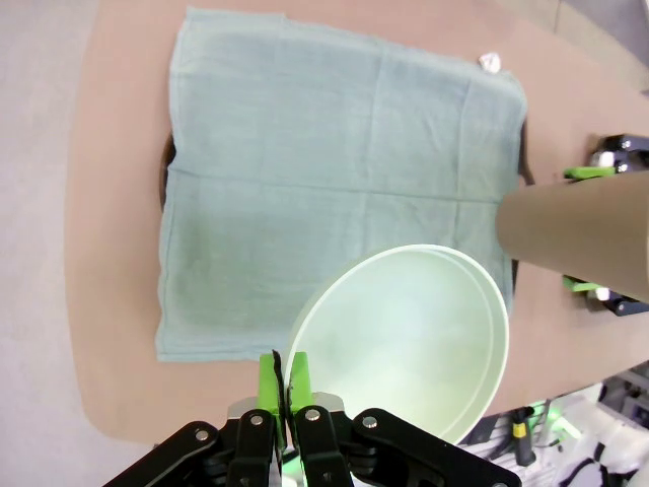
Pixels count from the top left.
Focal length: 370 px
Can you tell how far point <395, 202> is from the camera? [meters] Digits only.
0.384
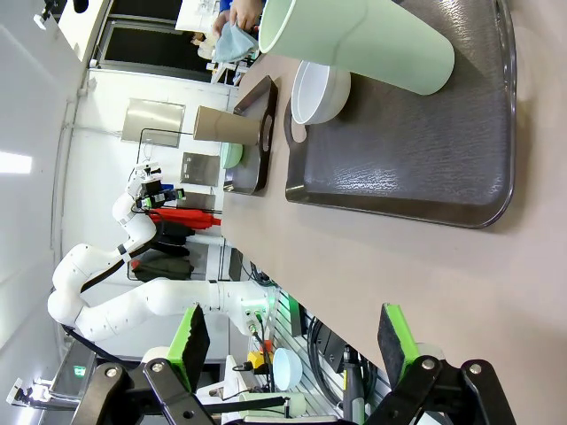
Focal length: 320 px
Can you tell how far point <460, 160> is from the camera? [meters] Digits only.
0.236
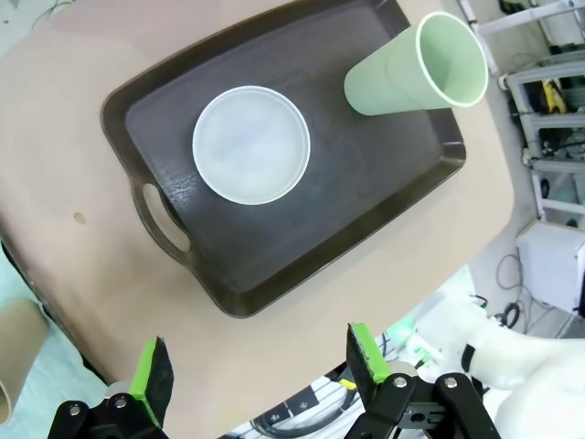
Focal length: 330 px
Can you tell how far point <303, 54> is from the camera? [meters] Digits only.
0.354
